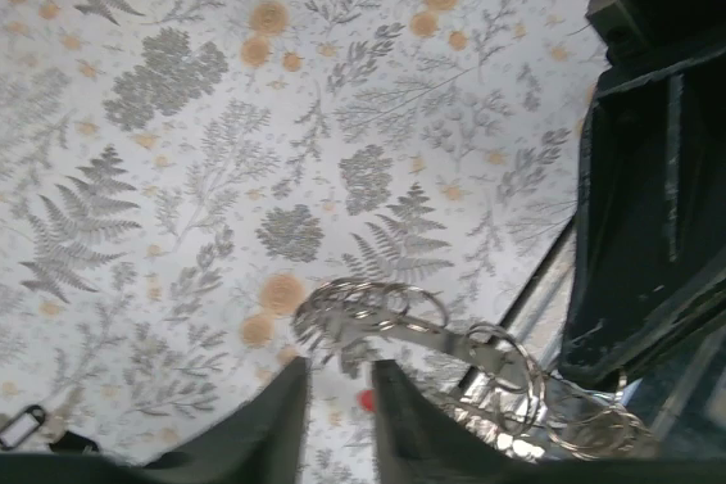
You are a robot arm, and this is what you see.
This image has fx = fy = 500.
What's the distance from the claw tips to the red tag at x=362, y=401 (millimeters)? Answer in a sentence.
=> The gap from the gripper tips to the red tag at x=362, y=401 is around 314mm.
